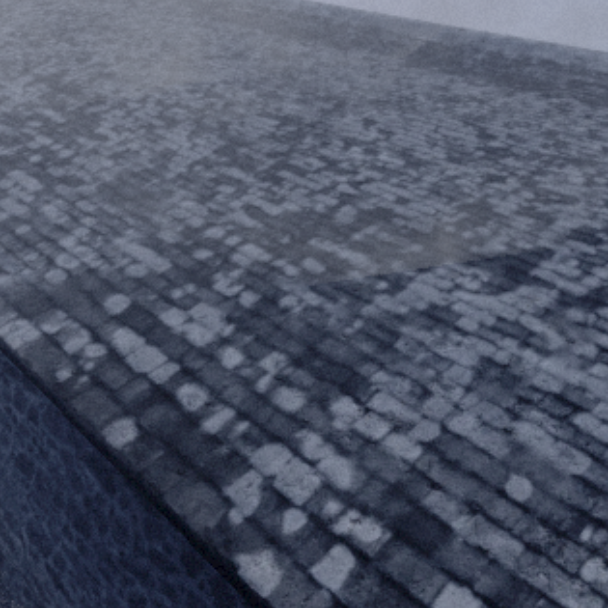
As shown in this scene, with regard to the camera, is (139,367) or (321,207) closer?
(139,367)

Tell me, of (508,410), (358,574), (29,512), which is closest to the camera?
(358,574)

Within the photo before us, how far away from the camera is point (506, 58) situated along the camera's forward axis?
10457 mm

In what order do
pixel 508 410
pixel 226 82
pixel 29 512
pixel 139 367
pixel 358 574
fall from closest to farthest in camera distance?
pixel 358 574, pixel 508 410, pixel 139 367, pixel 29 512, pixel 226 82

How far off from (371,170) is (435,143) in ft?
3.54

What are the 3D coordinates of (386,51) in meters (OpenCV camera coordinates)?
(1.66, -4.73, 12.06)

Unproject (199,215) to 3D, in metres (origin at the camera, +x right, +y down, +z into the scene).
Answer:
(-1.27, -1.11, 8.49)

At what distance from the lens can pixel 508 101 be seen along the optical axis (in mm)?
9451

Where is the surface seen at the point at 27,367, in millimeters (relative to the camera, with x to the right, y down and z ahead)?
(-2737, 687, 6814)

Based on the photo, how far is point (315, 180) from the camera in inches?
340

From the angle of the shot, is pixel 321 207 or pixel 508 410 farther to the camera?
pixel 321 207

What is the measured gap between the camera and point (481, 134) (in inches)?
345

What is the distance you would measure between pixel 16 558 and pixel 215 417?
3.27 meters

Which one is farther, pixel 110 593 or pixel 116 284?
pixel 116 284

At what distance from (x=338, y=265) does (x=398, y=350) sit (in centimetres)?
160

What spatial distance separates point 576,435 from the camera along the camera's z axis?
4520 mm

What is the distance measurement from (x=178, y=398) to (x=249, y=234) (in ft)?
8.62

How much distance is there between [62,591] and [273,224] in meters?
4.61

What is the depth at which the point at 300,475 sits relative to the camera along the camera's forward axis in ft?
16.2

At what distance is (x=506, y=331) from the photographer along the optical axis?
5553mm

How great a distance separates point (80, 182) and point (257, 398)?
18.6 feet

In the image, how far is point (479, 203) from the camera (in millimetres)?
7359

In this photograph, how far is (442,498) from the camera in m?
4.43
